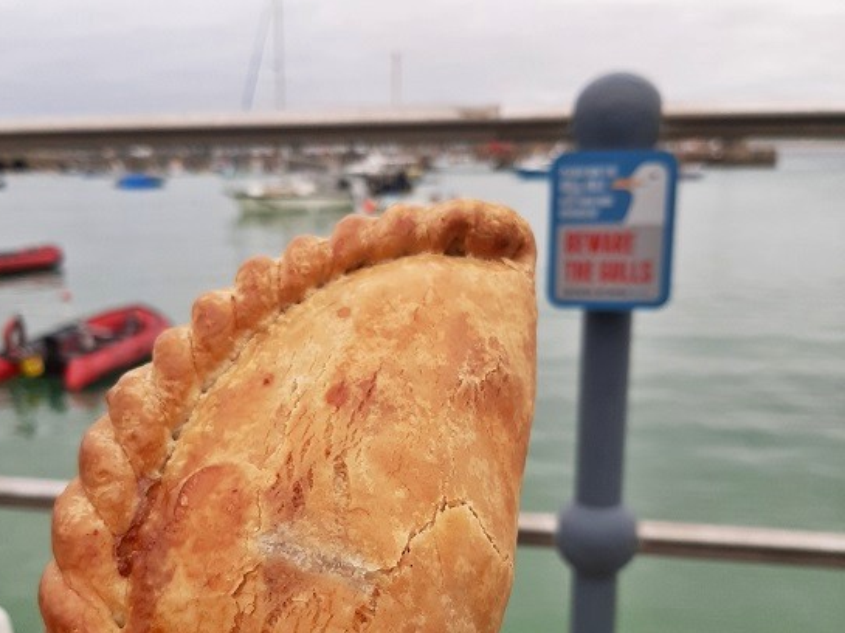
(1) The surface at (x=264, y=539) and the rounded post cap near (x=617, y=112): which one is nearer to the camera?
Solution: surface at (x=264, y=539)
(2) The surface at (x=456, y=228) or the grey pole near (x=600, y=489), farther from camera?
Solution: grey pole near (x=600, y=489)
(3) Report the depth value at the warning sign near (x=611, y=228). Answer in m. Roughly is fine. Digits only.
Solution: 1.78
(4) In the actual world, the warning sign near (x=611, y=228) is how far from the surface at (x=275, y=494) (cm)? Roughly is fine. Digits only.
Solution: 76
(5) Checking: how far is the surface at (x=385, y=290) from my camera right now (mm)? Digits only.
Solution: 1257
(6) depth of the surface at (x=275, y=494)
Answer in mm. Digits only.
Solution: 1188
